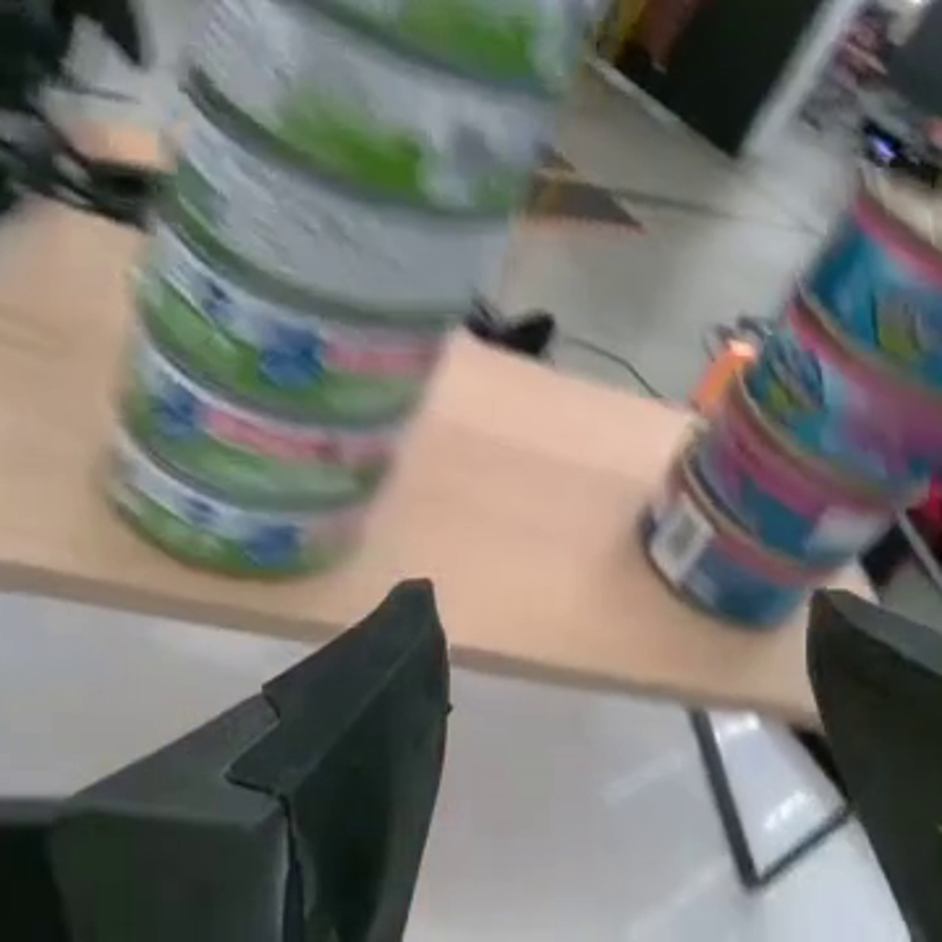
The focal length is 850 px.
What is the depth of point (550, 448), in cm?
38.8
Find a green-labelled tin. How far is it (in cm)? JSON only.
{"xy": [278, 461], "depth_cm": 21.8}
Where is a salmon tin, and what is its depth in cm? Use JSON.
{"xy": [226, 537], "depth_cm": 23.5}
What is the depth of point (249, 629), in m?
0.251
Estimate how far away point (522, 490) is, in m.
0.354
